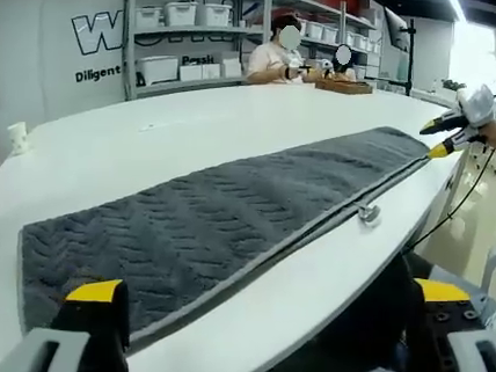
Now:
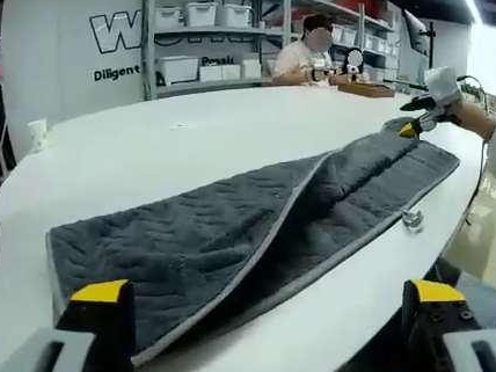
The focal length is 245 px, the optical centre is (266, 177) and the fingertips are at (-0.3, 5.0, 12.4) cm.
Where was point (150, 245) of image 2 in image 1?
[107, 239]
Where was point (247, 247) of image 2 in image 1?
[196, 240]
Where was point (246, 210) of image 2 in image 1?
[198, 206]
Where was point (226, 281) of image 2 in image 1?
[175, 271]
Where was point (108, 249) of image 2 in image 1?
[70, 244]
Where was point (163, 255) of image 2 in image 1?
[119, 248]
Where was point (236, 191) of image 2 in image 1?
[192, 188]
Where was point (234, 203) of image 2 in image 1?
[188, 199]
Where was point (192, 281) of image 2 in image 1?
[142, 271]
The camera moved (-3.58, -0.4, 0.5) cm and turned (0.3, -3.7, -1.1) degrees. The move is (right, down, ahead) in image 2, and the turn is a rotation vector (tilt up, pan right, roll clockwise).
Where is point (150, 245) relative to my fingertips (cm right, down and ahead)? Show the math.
In image 1: (107, 239)
Lens distortion: too large to triangulate
Depth ≈ 20.0 cm
Right of the camera ≈ -10.7 cm
Down from the camera ≈ 6.2 cm
Offset = (right, down, depth) - fingertips = (-10.7, 6.2, 20.0) - (-0.3, 5.0, 12.4) = (-10.4, 1.2, 7.6) cm
Between the fingers? no
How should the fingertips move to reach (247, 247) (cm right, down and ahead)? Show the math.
In image 1: (196, 240)
Lens distortion: too large to triangulate
Depth ≈ 20.4 cm
Right of the camera ≈ -1.7 cm
Down from the camera ≈ 6.0 cm
Offset = (right, down, depth) - fingertips = (-1.7, 6.0, 20.4) - (-0.3, 5.0, 12.4) = (-1.4, 1.0, 8.0) cm
Between the fingers? no
